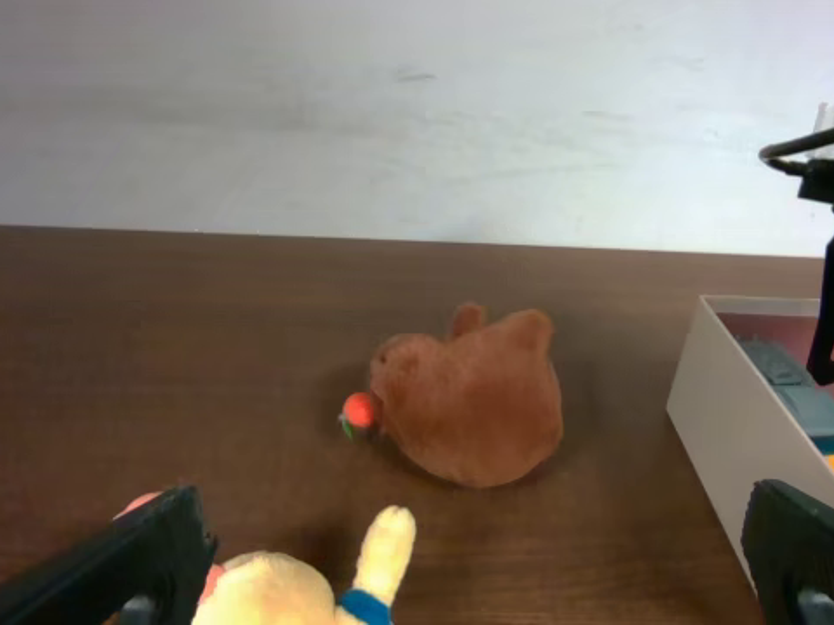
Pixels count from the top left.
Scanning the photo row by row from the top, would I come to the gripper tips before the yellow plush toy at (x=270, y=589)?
yes

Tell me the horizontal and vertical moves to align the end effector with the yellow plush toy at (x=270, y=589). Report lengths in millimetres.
left: 74 mm; down: 102 mm

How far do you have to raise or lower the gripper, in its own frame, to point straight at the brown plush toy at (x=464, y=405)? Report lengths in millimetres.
down: 102 mm

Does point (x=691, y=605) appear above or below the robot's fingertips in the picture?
below

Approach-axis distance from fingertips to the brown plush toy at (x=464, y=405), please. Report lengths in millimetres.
175 mm

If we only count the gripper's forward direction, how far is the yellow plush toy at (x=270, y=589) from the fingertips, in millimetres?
64 mm

